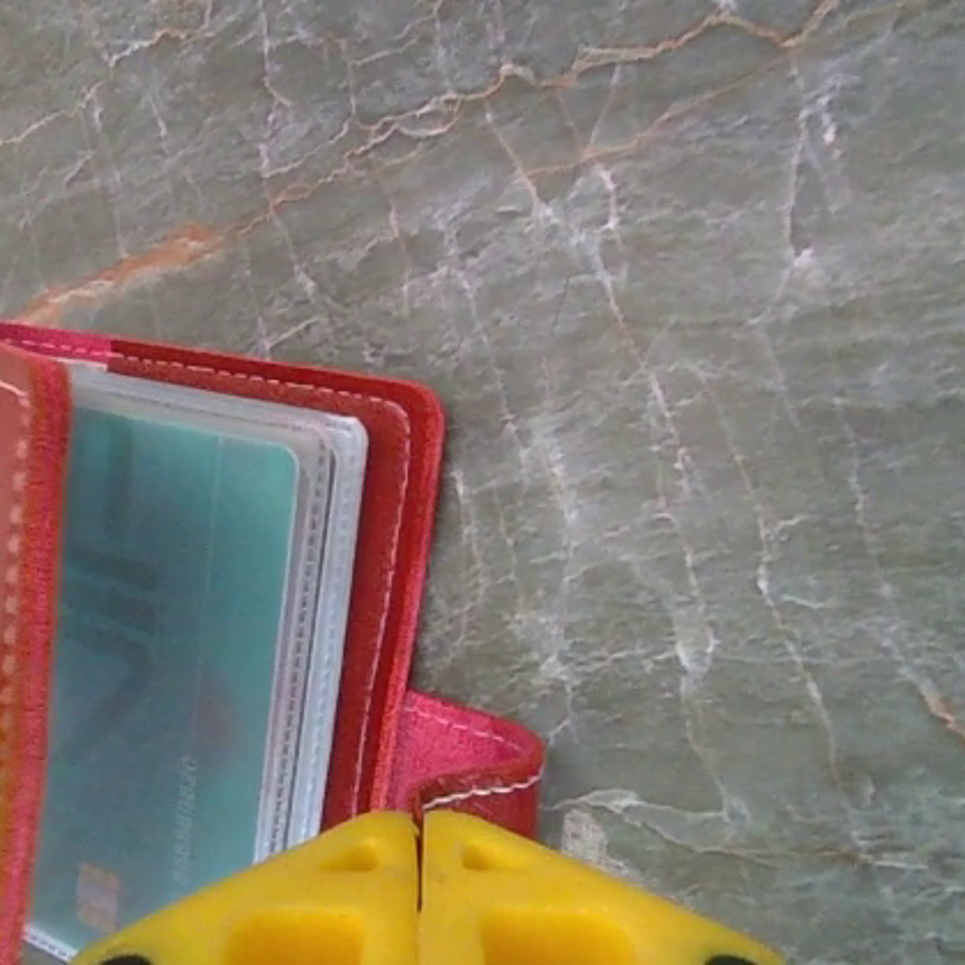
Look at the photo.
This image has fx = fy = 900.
As viewed from the wrist camera, by how much is the teal credit card seen at (166, 669) above or below the gripper's line, in centimeters? Number only. Use signs: + is up. 0.1
Is the teal credit card seen at (166, 669) leftward or rightward of the gripper? left
Compute the distance along the gripper's forward axis from the finger tips to the teal credit card seen at (166, 669). I need it in centimeters. Number only. 3.2
